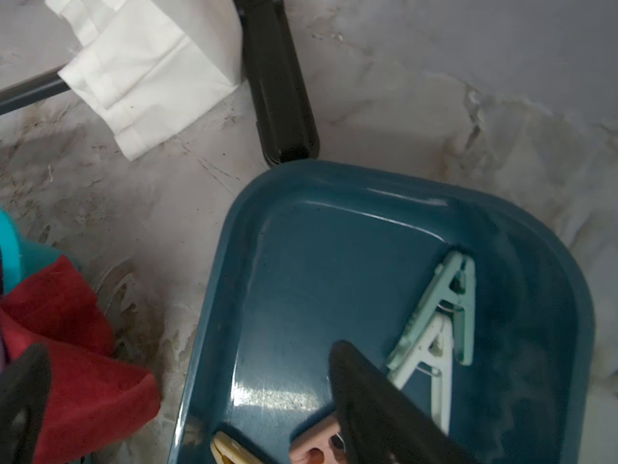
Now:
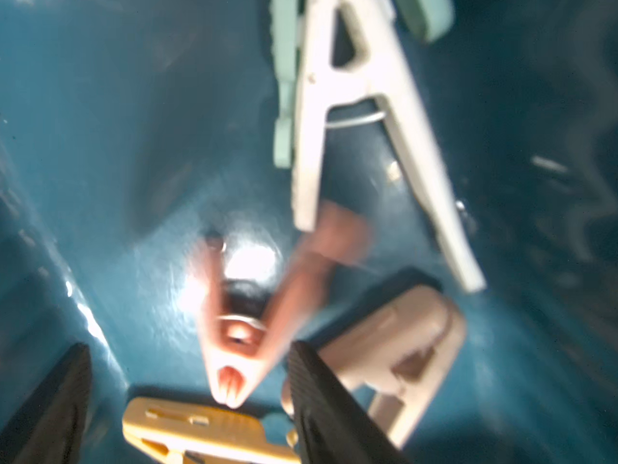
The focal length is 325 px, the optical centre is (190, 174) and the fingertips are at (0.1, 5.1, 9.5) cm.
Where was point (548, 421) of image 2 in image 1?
out of view
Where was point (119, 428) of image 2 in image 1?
[208, 442]
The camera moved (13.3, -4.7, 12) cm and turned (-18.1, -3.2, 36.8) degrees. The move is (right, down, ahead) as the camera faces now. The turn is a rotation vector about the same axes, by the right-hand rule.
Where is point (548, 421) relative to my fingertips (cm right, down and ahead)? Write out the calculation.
Same point in image 1: out of view, so can't triangulate
Estimated depth ≈ 8.3 cm
Right of the camera ≈ 9.1 cm
Down from the camera ≈ 5.9 cm
Offset = (right, down, depth) - fingertips = (9.1, 5.9, 8.3) - (0.1, 5.1, 9.5) = (9.0, 0.8, -1.2) cm
Would the fingertips close on that exact spot? no
